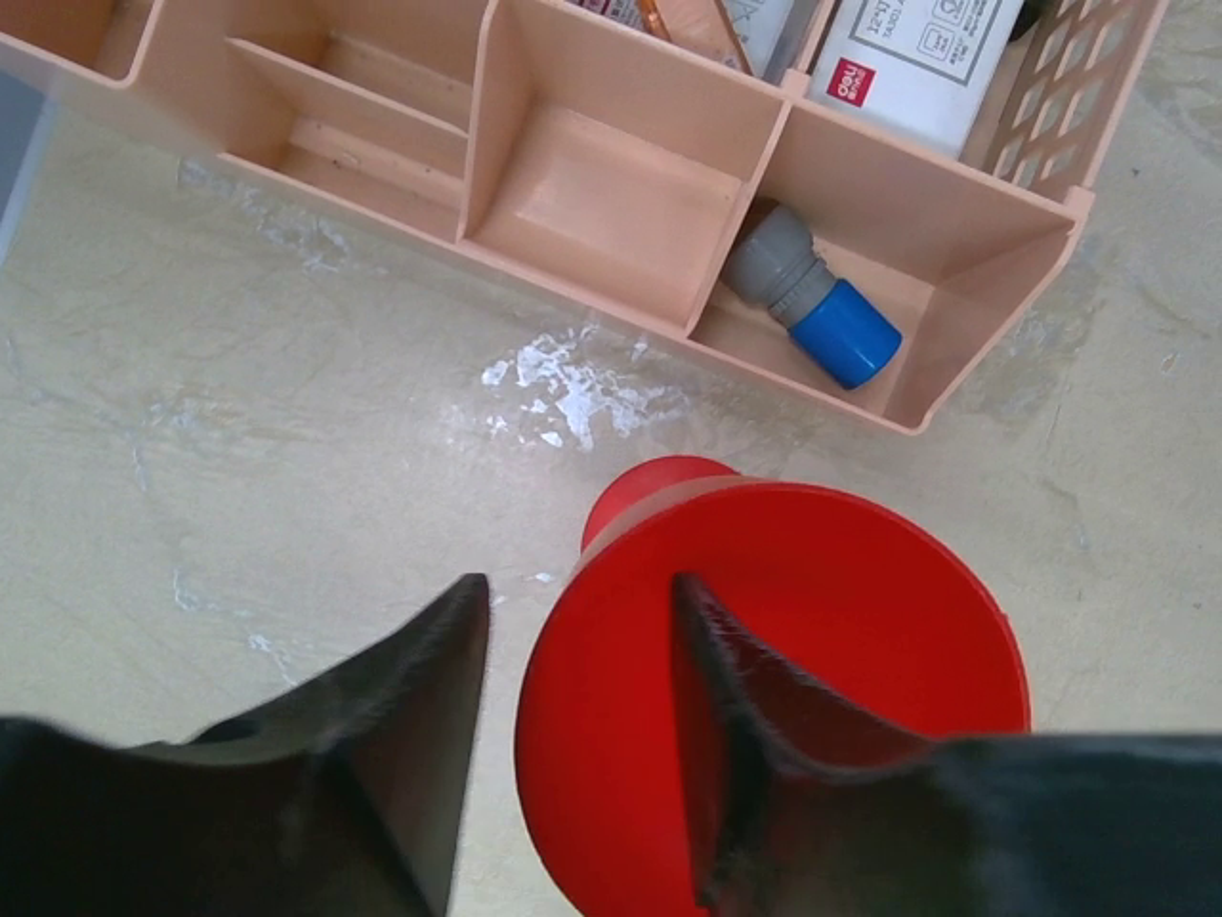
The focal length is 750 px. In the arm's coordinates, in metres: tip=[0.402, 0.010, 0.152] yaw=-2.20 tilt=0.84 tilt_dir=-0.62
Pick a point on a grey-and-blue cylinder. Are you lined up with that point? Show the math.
Grey-and-blue cylinder: at (812, 297)
Going straight down, the gripper lands at: (579, 590)
Gap right in the image ≈ 0.073 m
Gap up in the image ≈ 0.083 m
Image right, in the arm's axes = (cos(yaw), sin(yaw)) = (cos(-2.20), sin(-2.20)) = (-0.589, -0.808)
Image up, in the arm's axes = (-sin(yaw), cos(yaw)) = (0.808, -0.589)
Move = gap right × image right + gap up × image up = 0.073 × (-0.589, -0.808) + 0.083 × (0.808, -0.589) = (0.024, -0.108) m
Goal = tip + move = (0.402, 0.010) + (0.024, -0.108) = (0.426, -0.098) m
Distance to move = √(0.024² + (-0.108)²) = 0.111 m
Lined up (within 0.02 m)? 0.111 ≥ 0.02, so no
